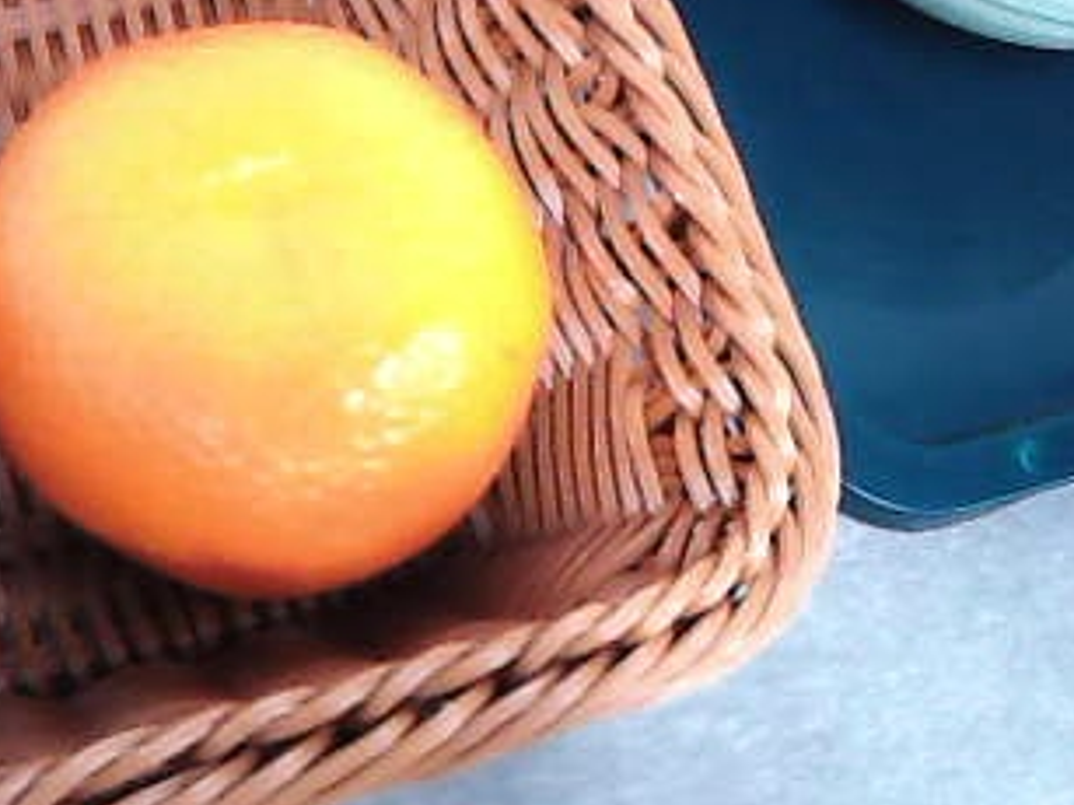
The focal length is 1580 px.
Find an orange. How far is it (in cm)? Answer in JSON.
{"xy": [257, 260], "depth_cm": 19.3}
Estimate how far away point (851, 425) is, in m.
0.278
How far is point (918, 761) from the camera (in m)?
0.268
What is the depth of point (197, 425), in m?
0.191
